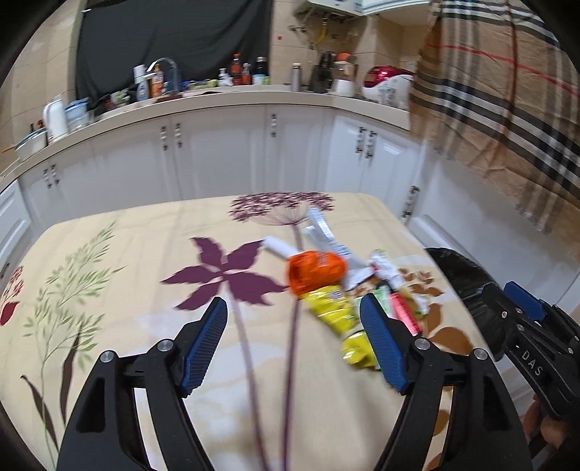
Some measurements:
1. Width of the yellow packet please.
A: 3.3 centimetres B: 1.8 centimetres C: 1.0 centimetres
A: 3.3 centimetres
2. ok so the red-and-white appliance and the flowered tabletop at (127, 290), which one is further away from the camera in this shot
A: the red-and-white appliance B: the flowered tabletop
A: the red-and-white appliance
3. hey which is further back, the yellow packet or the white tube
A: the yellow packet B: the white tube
B: the white tube
